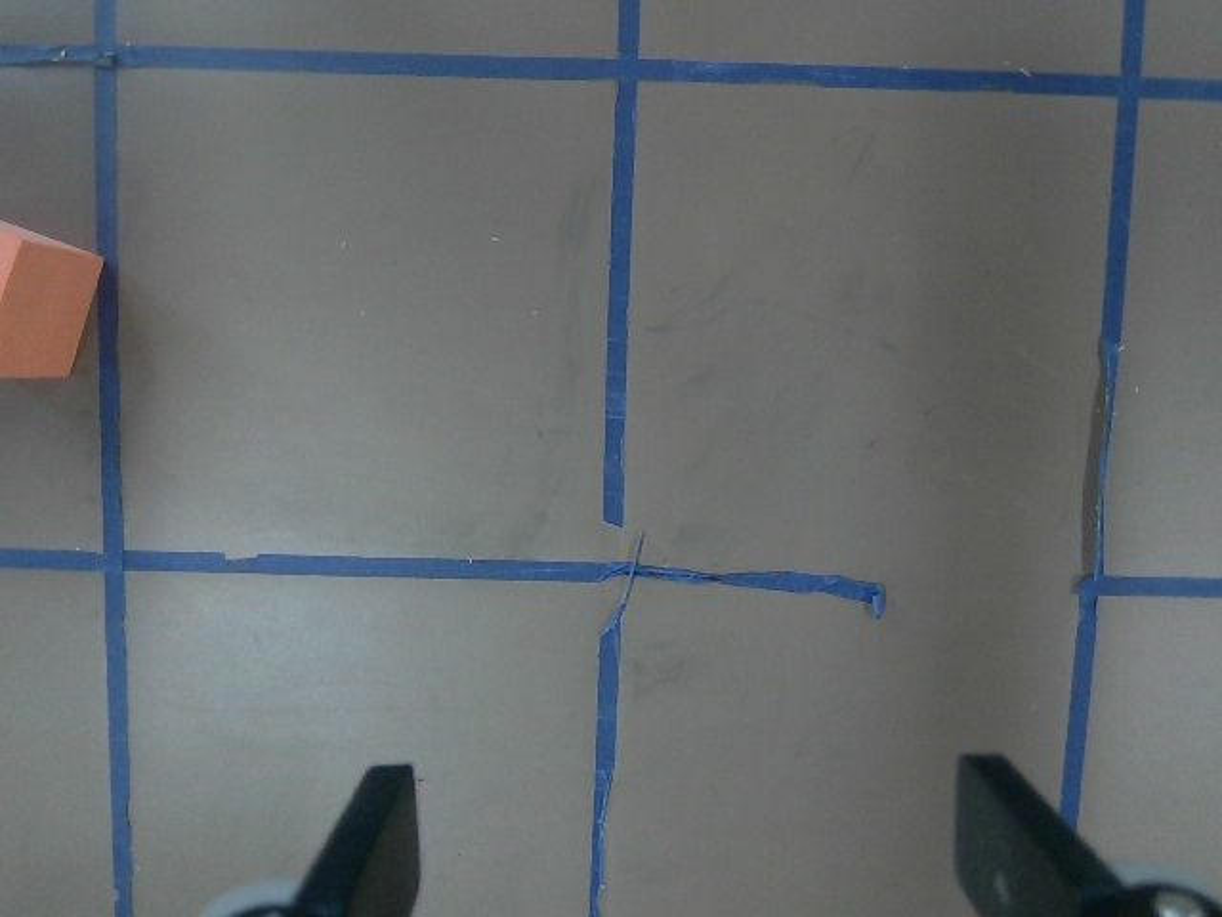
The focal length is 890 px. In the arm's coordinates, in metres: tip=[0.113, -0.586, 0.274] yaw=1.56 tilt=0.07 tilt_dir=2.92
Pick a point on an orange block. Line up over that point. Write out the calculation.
Orange block: at (48, 277)
Spot straight below the gripper: (637, 559)
Gap right in the image: about -0.253 m
Gap up in the image: about 0.134 m
Image right, in the arm's axes = (cos(yaw), sin(yaw)) = (cos(1.56), sin(1.56)) = (0.011, 1.000)
Image up, in the arm's axes = (-sin(yaw), cos(yaw)) = (-1.000, 0.011)
Move = gap right * image right + gap up * image up = -0.253 * (0.011, 1.000) + 0.134 * (-1.000, 0.011) = (-0.137, -0.252) m
New position = tip + move = (0.113, -0.586) + (-0.137, -0.252) = (-0.024, -0.838) m
Length of the move = sqrt((-0.137)^2 + (-0.252)^2) = 0.287 m
Lined up before moving (within 0.02 m)? 0.287 >= 0.02, so no
